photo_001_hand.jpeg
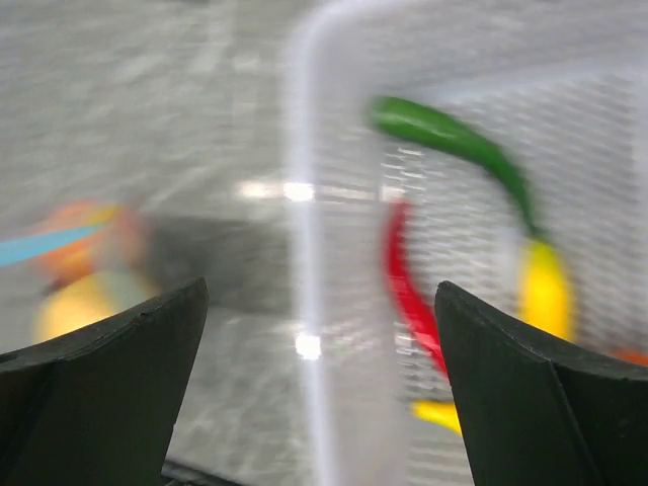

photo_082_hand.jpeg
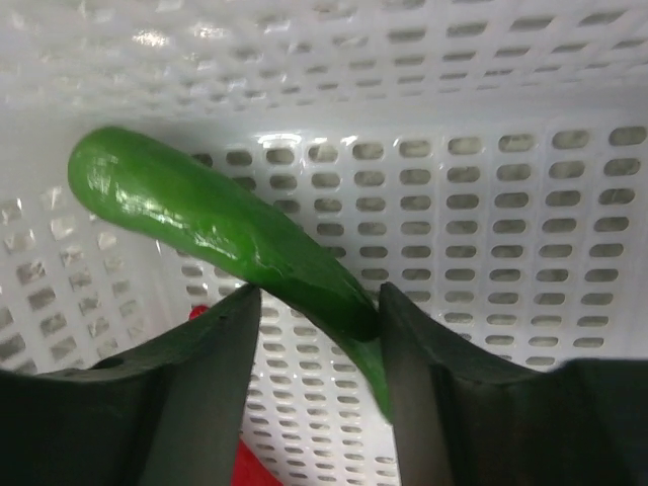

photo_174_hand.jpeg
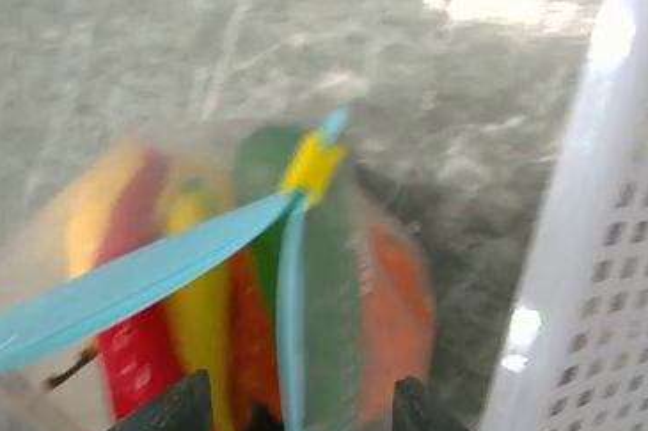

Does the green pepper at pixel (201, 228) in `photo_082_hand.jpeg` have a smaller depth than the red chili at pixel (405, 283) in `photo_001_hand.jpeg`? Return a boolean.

true

